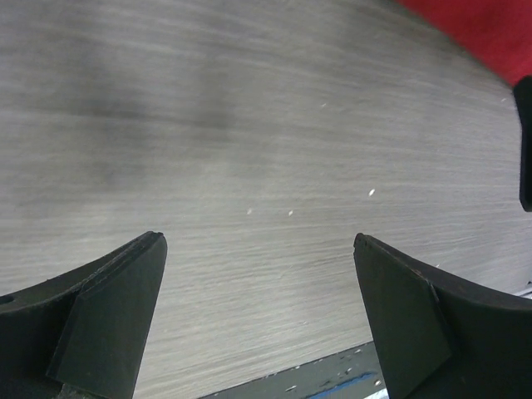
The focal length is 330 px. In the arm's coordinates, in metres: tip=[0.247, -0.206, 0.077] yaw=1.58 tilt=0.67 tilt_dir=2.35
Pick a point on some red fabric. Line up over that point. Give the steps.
Red fabric: pixel (492, 28)
Going straight down, the gripper lands at: (209, 193)
Gap right in the picture ≈ 0.198 m
Gap up in the picture ≈ 0.094 m
Picture right, in the arm's axes = (cos(yaw), sin(yaw)) = (cos(1.58), sin(1.58)) = (-0.009, 1.000)
Picture up, in the arm's axes = (-sin(yaw), cos(yaw)) = (-1.000, -0.009)
Move = gap right × picture right + gap up × picture up = 0.198 × (-0.009, 1.000) + 0.094 × (-1.000, -0.009) = (-0.096, 0.197) m
Target = tip + move = (0.247, -0.206) + (-0.096, 0.197) = (0.151, -0.009) m
Distance to move = √((-0.096)² + 0.197²) = 0.219 m
Already lined up (within 0.02 m)? 0.219 ≥ 0.02, so no
